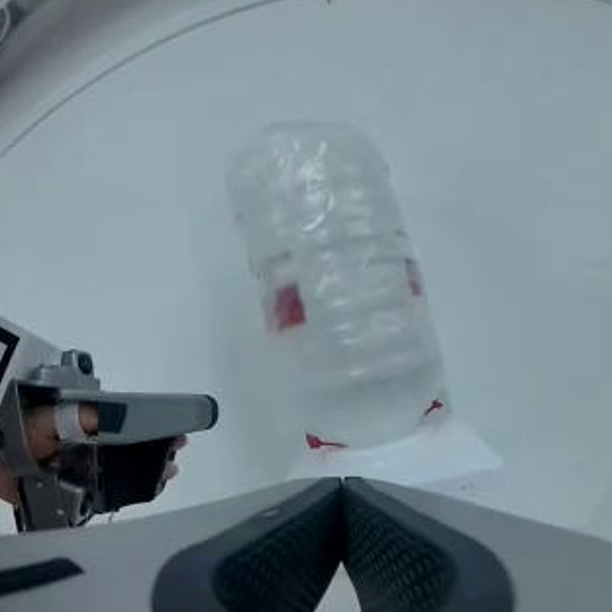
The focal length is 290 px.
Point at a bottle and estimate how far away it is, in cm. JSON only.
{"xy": [328, 297], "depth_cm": 37.3}
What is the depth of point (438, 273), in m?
0.618
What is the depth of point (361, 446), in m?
0.416
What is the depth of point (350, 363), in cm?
37.7
